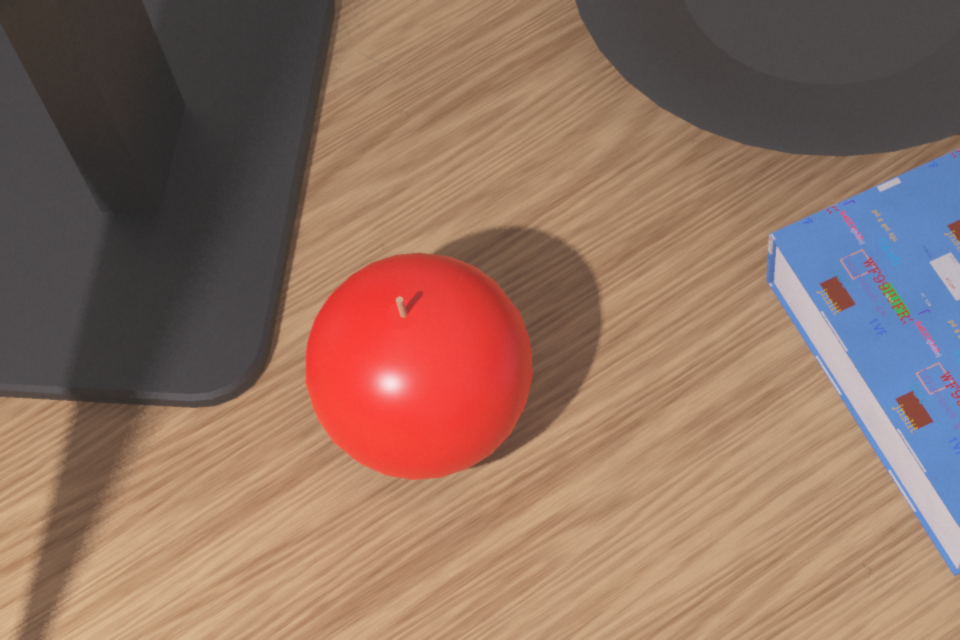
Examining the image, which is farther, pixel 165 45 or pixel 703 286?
pixel 165 45

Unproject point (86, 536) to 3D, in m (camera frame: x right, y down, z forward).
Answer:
(-0.148, 0.082, 0.684)

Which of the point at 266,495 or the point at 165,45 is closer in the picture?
the point at 266,495

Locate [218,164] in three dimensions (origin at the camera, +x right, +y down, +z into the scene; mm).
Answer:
(-108, -64, 750)

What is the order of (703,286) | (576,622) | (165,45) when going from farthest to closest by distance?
(165,45) > (703,286) > (576,622)

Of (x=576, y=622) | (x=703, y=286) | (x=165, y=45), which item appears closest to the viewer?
(x=576, y=622)

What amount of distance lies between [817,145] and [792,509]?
148mm

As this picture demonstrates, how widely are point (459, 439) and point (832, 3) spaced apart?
0.269 meters

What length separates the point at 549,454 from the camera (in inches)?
26.79

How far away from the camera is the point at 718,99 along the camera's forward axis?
73.4 cm

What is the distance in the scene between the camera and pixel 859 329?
2.140 feet

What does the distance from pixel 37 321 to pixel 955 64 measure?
38.4 centimetres

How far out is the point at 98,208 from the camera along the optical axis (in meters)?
0.746

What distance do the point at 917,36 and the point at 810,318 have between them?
14.8 cm

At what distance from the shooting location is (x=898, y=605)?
2.091 feet

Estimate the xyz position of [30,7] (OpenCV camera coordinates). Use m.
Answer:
(-0.156, -0.108, 0.628)

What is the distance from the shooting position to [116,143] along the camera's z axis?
698 millimetres

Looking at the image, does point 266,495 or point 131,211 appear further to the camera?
point 131,211

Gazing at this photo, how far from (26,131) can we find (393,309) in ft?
0.746

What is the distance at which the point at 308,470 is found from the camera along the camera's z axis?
0.688m

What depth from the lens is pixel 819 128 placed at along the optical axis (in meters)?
0.720

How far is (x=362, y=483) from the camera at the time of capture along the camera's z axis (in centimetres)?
68.3

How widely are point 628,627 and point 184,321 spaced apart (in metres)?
0.213
